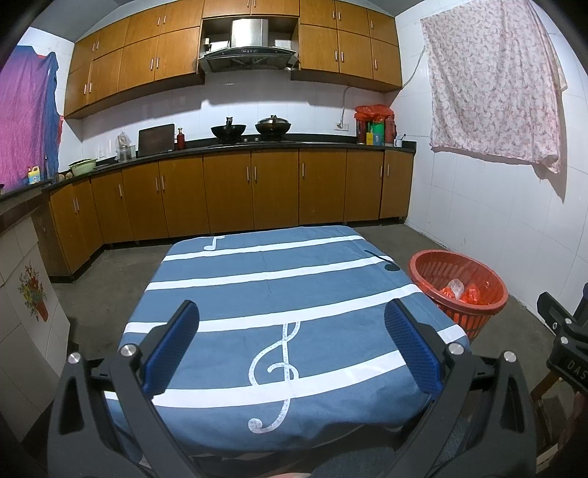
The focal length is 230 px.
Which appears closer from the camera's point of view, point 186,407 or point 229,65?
point 186,407

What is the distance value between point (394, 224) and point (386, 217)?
0.159 m

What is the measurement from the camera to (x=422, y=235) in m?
1.903

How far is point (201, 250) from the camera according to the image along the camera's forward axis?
571 millimetres

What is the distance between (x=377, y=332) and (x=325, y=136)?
7.503 ft

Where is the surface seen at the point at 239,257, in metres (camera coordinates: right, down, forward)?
(-0.128, 0.043, 0.536)

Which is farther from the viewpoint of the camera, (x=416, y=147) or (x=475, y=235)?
(x=416, y=147)

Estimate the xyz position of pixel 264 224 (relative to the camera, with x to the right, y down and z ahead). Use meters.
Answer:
(-0.243, -0.135, 1.894)

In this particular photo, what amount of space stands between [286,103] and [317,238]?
1.966m

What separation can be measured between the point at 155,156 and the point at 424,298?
1906 millimetres

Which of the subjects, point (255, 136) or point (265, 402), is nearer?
point (265, 402)

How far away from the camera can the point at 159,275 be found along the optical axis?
1.472 feet

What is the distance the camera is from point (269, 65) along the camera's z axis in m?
1.710

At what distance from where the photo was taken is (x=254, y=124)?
2034mm

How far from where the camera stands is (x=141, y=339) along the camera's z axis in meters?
0.271

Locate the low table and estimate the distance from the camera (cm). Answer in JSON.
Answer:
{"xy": [279, 294], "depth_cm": 40.2}

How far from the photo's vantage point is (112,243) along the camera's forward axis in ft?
5.486

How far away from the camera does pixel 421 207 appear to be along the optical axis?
1925 millimetres
